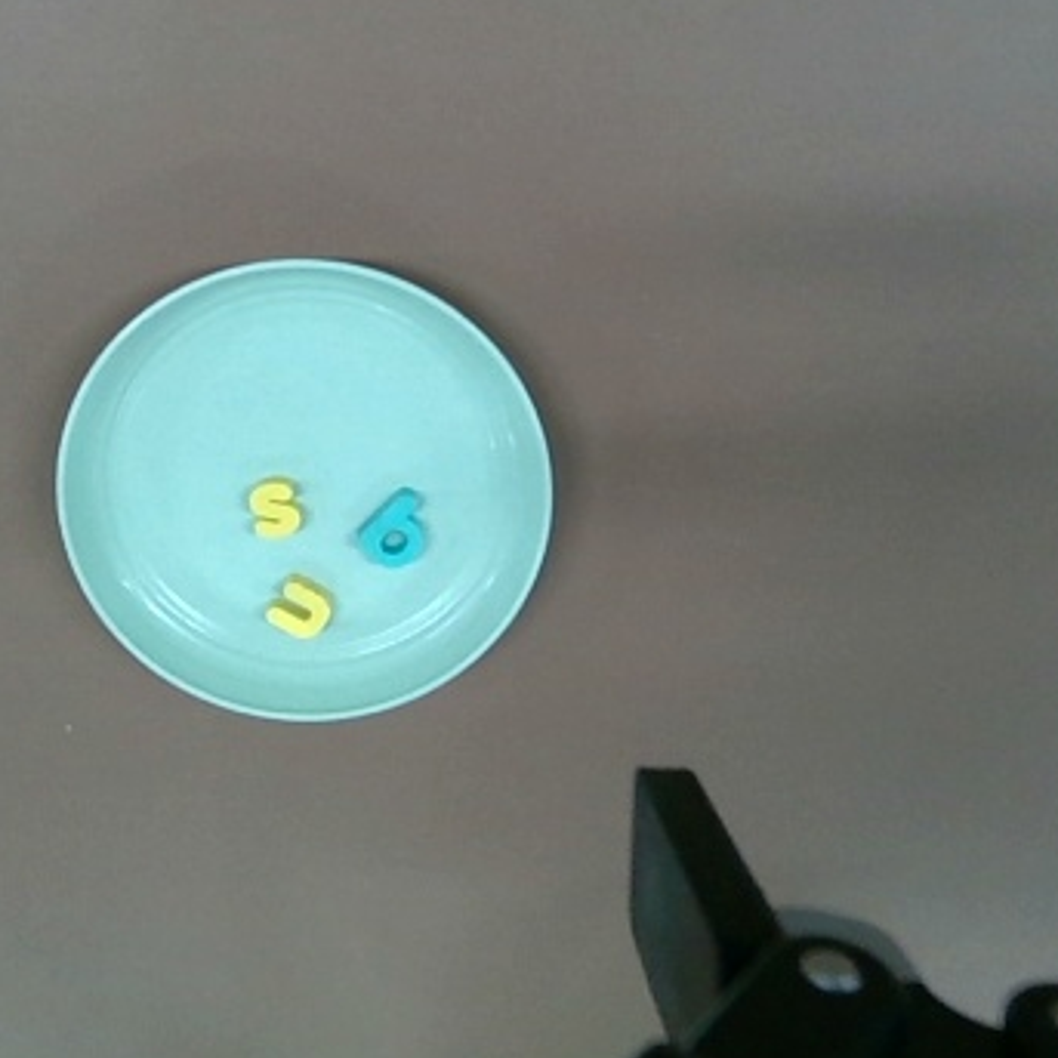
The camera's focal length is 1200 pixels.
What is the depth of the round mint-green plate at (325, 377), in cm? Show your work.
Real size ~ 19.7 cm
Edge pixels: (60, 490), (550, 490)
Size in the image = 550 - 60 = 490 px
Depth = focal length * real size / size in the image = 1200 * 19.7 / 490 = 48.2 cm
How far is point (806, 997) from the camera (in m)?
0.100
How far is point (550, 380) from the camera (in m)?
0.486
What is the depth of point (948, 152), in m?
0.458
